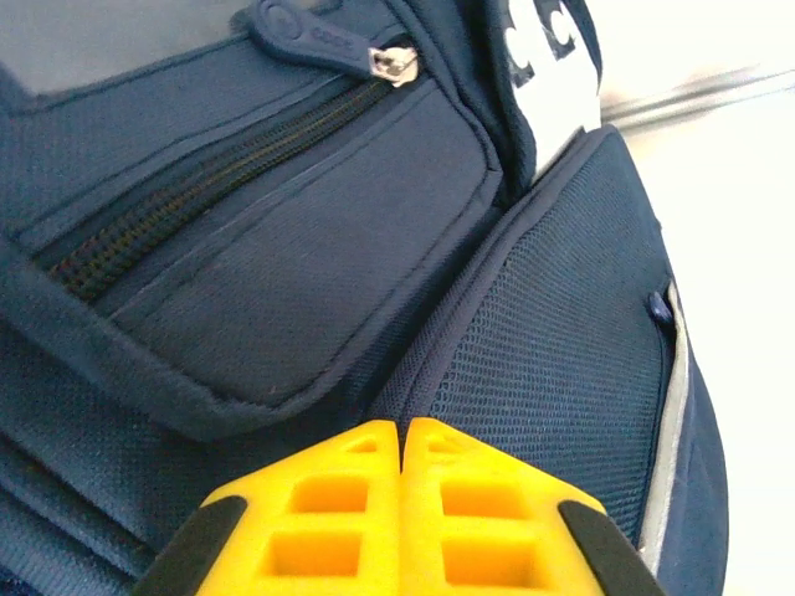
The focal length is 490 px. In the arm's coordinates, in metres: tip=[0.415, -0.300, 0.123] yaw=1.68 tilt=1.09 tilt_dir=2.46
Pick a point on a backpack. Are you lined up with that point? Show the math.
Backpack: pixel (304, 220)
Where the gripper would land if lowered straight down: (327, 437)
Offset right in the picture ≈ -0.009 m
Offset up in the picture ≈ 0.047 m
Picture right, in the arm's axes = (cos(yaw), sin(yaw)) = (cos(1.68), sin(1.68)) = (-0.109, 0.994)
Picture up, in the arm's axes = (-sin(yaw), cos(yaw)) = (-0.994, -0.109)
Move = offset right × picture right + offset up × picture up = -0.009 × (-0.109, 0.994) + 0.047 × (-0.994, -0.109) = (-0.046, -0.014) m
Target = tip + move = (0.415, -0.300) + (-0.046, -0.014) = (0.369, -0.314) m
Length of the move = √((-0.046)² + (-0.014)²) = 0.048 m
Lined up (within 0.02 m)? 0.048 ≥ 0.02, so no
